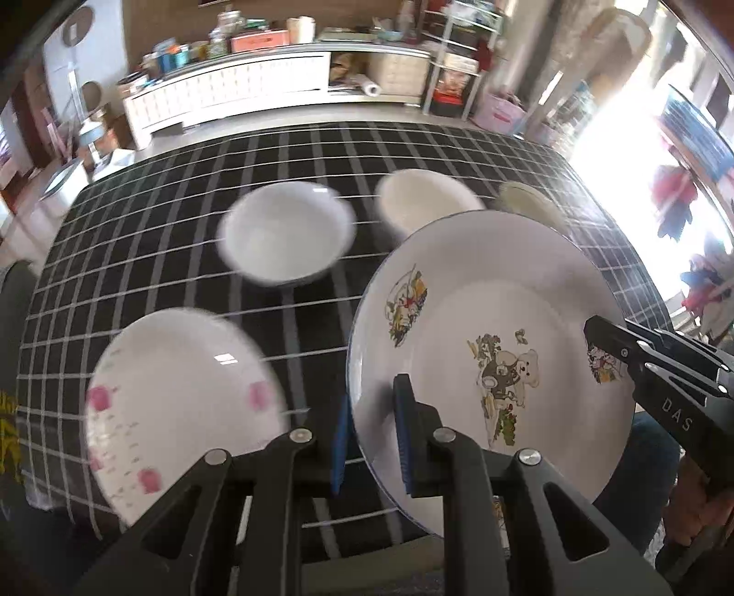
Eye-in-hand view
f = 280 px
- nearer item, the spot at pixel (495, 184) vs the spot at pixel (279, 88): spot at pixel (495, 184)
- the counter at (151, 257) depth estimate (centimeters): 24.4
- camera proximity the spot at pixel (472, 342) vs the spot at pixel (233, 410): spot at pixel (472, 342)
- depth to the bear plate at (492, 366) (centimeters): 14.1
- lens-to-spot at pixel (516, 457) distance (centimeters): 6.5
- line length the bear plate at (492, 366) to the spot at pixel (312, 179) (centimeters): 30.5
